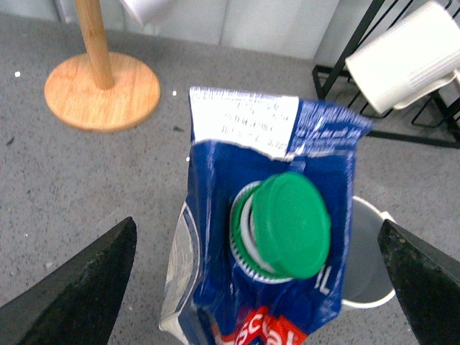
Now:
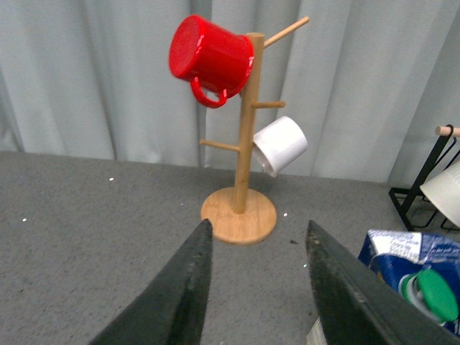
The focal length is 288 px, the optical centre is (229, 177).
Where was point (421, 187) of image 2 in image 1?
[347, 60]
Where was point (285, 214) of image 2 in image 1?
[174, 92]
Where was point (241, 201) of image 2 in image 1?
[101, 69]
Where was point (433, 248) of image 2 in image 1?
[317, 129]
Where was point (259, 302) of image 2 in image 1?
[115, 209]
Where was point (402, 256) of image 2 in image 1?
[247, 146]
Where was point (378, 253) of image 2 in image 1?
[195, 139]
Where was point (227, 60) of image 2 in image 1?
out of view
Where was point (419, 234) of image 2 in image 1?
[295, 101]
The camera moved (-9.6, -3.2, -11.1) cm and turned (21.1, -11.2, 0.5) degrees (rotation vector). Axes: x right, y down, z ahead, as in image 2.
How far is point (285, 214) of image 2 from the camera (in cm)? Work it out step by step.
Match in image 1: (174, 92)
Lens distortion: small
With the camera's turn undone = (174, 92) rotated by (-21.1, 11.2, -0.5) degrees = (232, 201)
Parallax in x = 232 - 285 = -53 px
Pixels from centre = 232 - 229 = 3 px
Depth = (focal length * move right - pixels from centre * move ahead) / parallax = (288 * (-9.6) - 3 * (-11.1)) / (-53) = (-2764.8 - (-33.3)) / (-53) = -2731.5 / (-53) = 51.5 cm
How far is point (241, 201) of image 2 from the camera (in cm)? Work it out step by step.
Match in image 1: (101, 69)
Lens distortion: small
With the camera's turn undone = (101, 69) rotated by (-21.1, 11.2, -0.5) degrees = (169, 184)
Parallax in x = 169 - 241 = -72 px
Pixels from centre = 169 - 229 = -60 px
Depth = (focal length * move right - pixels from centre * move ahead) / parallax = (288 * (-9.6) - (-60) * (-11.1)) / (-72) = (-2764.8 - 666) / (-72) = -3430.8 / (-72) = 47.7 cm
